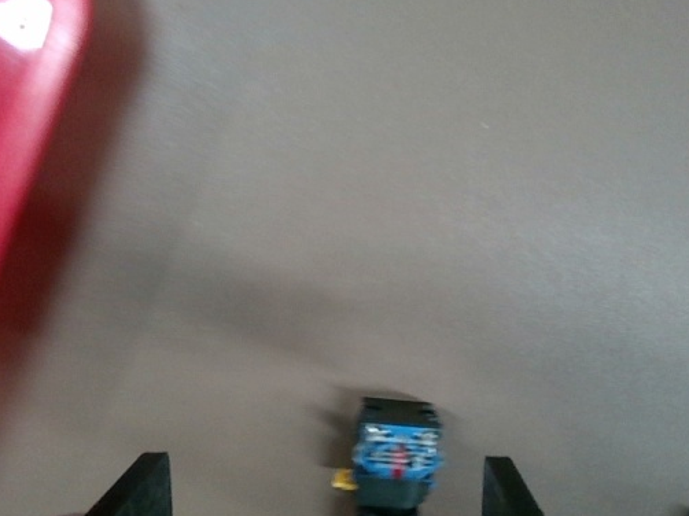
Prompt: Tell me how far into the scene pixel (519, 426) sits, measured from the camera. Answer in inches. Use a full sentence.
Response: Pixel (519, 426) lies at roughly 9.4 in from the camera.

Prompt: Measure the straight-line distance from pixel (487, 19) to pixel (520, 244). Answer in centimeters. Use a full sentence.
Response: The distance separating pixel (487, 19) and pixel (520, 244) is roughly 9.3 cm.

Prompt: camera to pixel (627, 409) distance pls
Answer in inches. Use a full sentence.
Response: Pixel (627, 409) sits 9.4 in from the camera.

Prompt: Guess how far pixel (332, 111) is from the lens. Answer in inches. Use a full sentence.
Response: In this image, the depth of pixel (332, 111) is roughly 8.7 in.

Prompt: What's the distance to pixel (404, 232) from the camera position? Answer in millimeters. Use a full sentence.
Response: Relative to the camera, pixel (404, 232) sits at a depth of 228 mm.

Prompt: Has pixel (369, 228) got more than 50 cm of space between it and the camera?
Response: no

